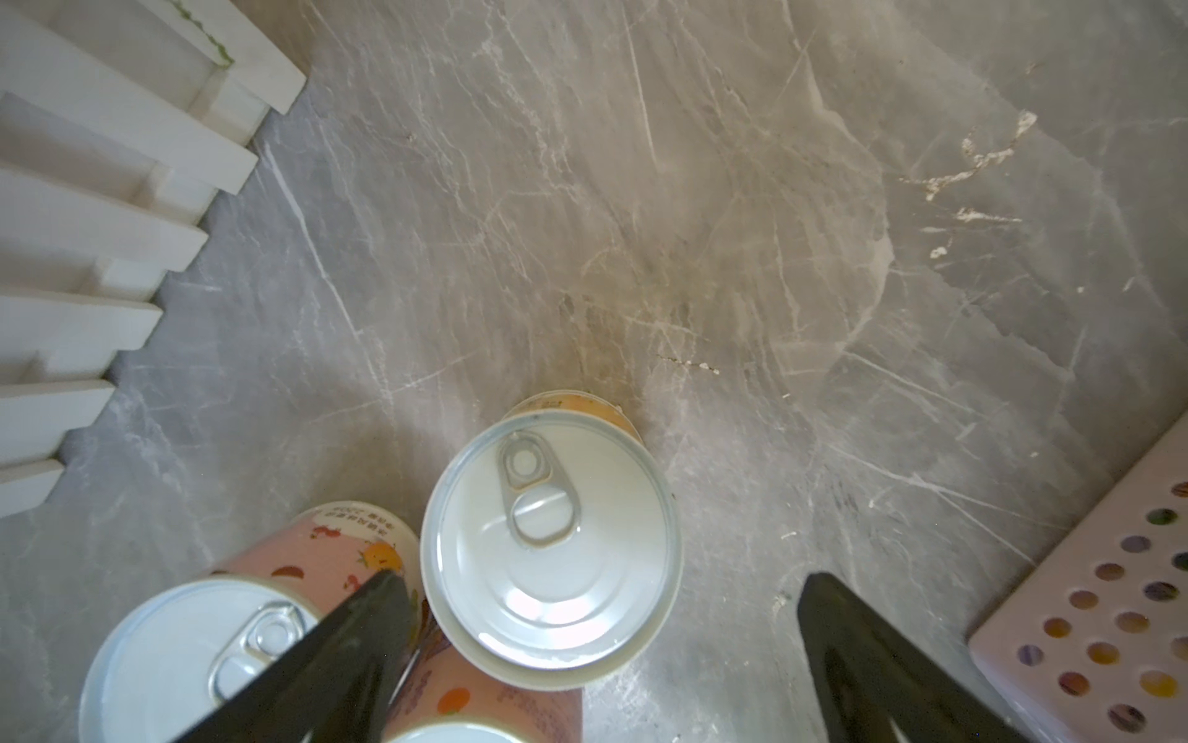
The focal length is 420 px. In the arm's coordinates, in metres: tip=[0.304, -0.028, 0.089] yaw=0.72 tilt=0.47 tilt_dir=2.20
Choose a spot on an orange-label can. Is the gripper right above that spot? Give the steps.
Orange-label can: at (548, 539)
Spot straight below the gripper: (592, 545)
Error right in the picture ≈ -0.013 m
Error up in the picture ≈ 0.002 m
Picture right, in the arm's axes = (cos(yaw), sin(yaw)) = (cos(0.72), sin(0.72)) = (0.752, 0.659)
Picture up, in the arm's axes = (-sin(yaw), cos(yaw)) = (-0.659, 0.752)
Move = error right × picture right + error up × picture up = -0.013 × (0.752, 0.659) + 0.002 × (-0.659, 0.752) = (-0.011, -0.007) m
New position = tip + move = (0.304, -0.028) + (-0.011, -0.007) = (0.293, -0.035) m
Distance to move = √((-0.011)² + (-0.007)²) = 0.013 m
Lined up (within 0.02 m)? 0.013 < 0.02, so yes
